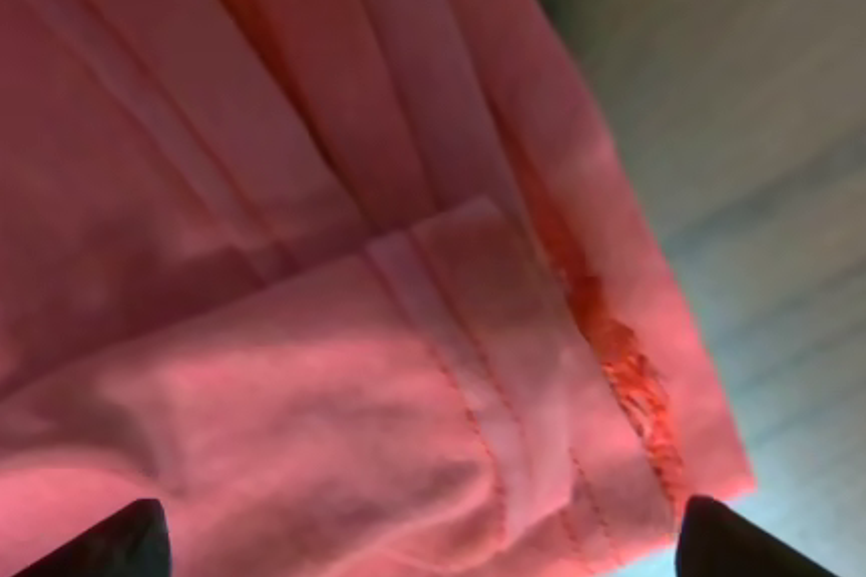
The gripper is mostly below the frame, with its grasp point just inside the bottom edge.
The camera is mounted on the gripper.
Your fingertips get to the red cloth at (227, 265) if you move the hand 1.2 inches left, 1.4 inches up and 1.0 inches forward.
